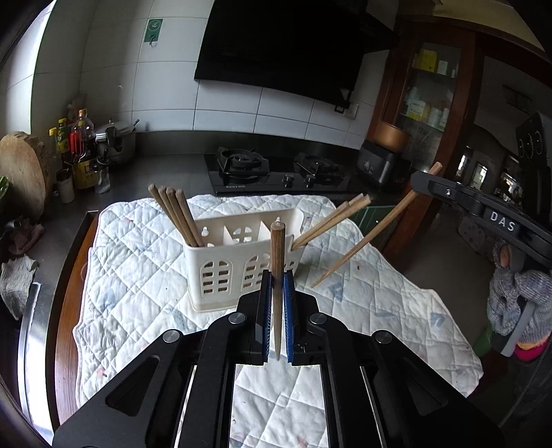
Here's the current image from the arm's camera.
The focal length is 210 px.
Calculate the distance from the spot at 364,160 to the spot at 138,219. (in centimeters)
Approximately 114.3cm

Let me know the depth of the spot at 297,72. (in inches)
Approximately 34.8in

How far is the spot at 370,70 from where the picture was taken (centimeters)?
Approximately 106.7cm

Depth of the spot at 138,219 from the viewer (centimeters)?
Approximately 45.2cm

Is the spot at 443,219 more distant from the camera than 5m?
No

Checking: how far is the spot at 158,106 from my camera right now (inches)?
Approximately 31.0in

